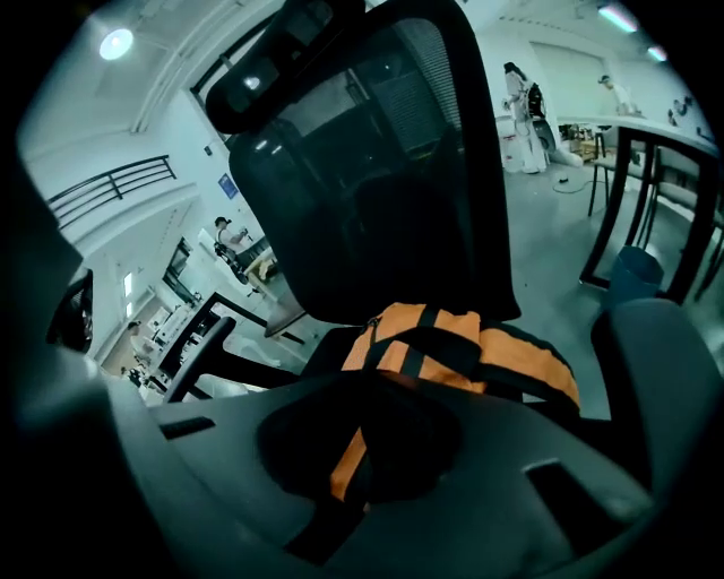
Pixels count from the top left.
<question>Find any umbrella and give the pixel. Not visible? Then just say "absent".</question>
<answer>absent</answer>
